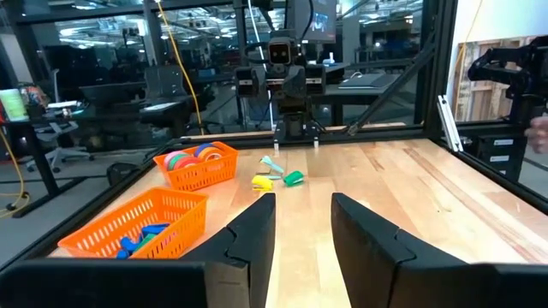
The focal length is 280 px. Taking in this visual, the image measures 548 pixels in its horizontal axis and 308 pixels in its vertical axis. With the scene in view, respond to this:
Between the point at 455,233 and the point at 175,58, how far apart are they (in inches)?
143.25

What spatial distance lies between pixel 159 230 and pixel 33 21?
4.238 metres

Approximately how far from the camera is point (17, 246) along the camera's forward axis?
1.837 meters

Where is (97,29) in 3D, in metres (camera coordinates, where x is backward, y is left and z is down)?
(-3.290, 2.153, -1.530)

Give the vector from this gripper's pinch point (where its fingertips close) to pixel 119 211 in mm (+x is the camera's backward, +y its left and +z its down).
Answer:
(-282, 233, 59)

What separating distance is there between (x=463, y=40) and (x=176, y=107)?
2.976 metres

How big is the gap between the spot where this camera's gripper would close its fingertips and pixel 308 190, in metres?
0.415

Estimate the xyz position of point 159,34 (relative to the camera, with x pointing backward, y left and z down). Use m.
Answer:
(-3.333, 1.416, -1.482)

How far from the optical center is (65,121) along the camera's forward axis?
1.937 m

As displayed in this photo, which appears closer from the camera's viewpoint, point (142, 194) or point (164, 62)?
point (142, 194)

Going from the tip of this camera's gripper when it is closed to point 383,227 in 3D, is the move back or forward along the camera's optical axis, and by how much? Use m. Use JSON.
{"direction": "back", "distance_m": 0.034}

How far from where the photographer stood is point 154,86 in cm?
303.4

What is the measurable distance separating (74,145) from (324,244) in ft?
13.408

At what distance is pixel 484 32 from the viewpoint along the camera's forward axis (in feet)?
9.379

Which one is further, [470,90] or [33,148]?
[470,90]

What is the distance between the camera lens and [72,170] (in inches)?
123.43

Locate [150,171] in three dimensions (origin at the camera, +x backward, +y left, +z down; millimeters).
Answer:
(-674, 308, 36)

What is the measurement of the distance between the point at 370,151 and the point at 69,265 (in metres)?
0.698

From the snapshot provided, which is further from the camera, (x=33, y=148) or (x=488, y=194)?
(x=33, y=148)

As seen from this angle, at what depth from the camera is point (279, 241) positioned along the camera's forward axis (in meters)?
0.385

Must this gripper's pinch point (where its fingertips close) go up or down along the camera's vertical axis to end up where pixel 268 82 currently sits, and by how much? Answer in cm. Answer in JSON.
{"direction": "up", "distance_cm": 17.3}

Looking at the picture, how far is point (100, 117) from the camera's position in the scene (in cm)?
200.2

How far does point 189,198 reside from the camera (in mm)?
420

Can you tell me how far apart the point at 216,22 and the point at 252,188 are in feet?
10.951

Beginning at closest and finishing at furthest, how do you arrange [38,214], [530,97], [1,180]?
[530,97]
[38,214]
[1,180]

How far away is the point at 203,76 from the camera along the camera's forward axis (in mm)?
3477

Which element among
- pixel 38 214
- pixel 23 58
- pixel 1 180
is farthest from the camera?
pixel 23 58
